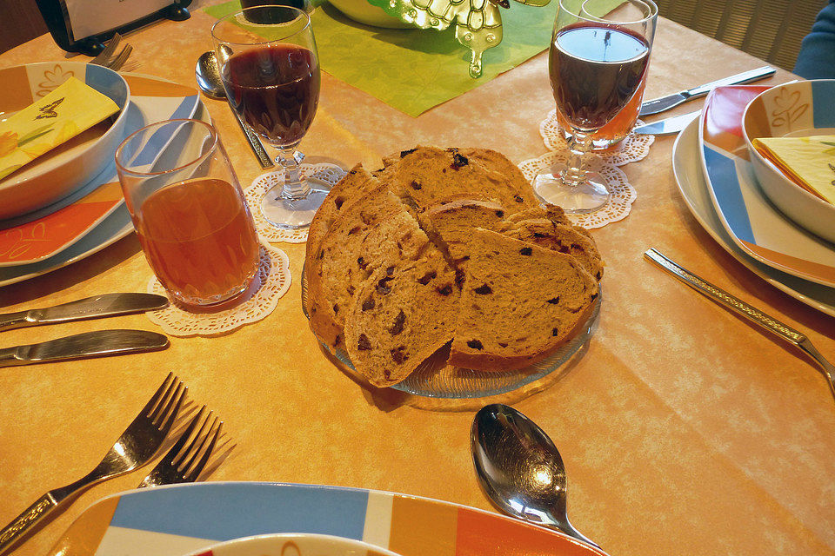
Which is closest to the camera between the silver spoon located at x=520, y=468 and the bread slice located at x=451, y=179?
The silver spoon is nearer the lens.
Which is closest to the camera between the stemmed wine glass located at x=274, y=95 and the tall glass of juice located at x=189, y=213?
The tall glass of juice is nearer the lens.
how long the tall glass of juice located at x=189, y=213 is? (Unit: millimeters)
Looks like 116mm.
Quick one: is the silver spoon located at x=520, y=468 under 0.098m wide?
Yep
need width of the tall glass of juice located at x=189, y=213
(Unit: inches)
I'd put it at 2.6in.
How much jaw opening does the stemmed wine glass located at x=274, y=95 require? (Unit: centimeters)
Best guess: 6.1cm.
